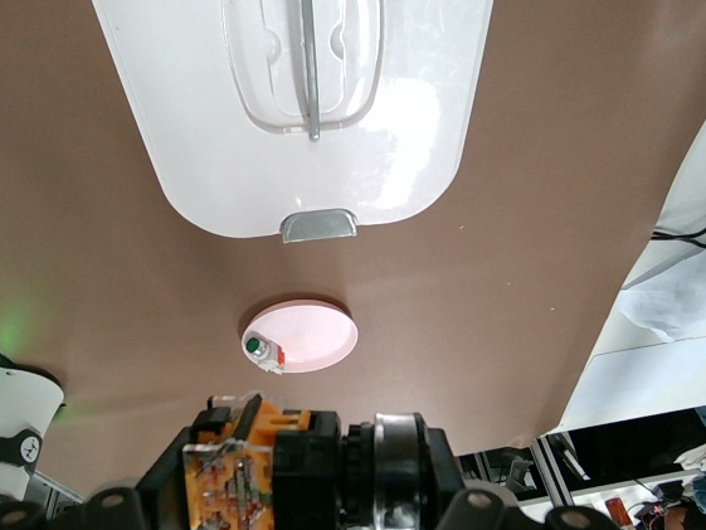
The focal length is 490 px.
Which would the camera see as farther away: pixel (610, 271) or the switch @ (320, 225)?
Pixel (610, 271).
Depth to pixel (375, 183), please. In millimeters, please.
Looks like 392 mm.
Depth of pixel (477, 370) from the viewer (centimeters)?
It's roughly 95.3 cm from the lens.
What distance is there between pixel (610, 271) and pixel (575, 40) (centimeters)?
Approximately 41.4 cm.
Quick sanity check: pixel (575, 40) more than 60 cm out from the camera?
no
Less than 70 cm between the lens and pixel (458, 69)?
yes
